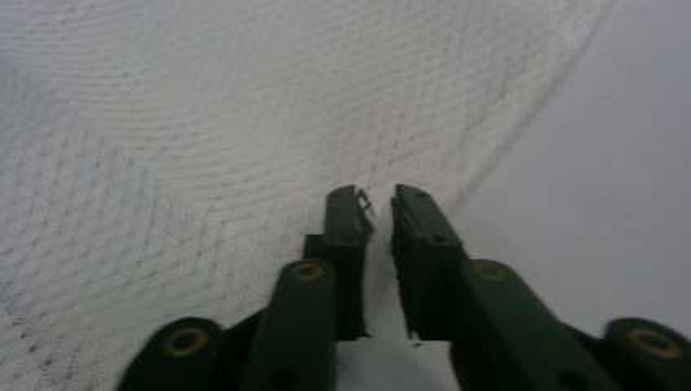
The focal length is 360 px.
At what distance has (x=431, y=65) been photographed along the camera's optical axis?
153 millimetres

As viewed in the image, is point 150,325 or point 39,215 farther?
point 39,215

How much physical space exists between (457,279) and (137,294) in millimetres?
107

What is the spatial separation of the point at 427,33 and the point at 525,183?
0.079 metres

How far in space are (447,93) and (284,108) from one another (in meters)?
0.068

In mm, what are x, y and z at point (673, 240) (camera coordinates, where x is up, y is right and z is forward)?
(-16, 116, 124)

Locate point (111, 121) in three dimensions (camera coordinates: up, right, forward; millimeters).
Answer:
(30, -94, 141)

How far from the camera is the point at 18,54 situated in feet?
0.492

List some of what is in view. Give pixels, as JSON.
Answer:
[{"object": "mesh", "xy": [202, 147]}]

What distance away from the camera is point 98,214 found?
12.9 cm

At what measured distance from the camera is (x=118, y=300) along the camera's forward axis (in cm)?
11.9

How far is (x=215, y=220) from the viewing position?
0.128 metres

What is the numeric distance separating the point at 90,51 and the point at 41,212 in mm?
73

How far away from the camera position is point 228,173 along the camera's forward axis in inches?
5.33

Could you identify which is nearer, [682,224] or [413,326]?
[413,326]

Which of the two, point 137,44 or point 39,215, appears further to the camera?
point 137,44

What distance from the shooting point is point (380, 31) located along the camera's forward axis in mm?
159

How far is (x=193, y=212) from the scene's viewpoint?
12.9cm
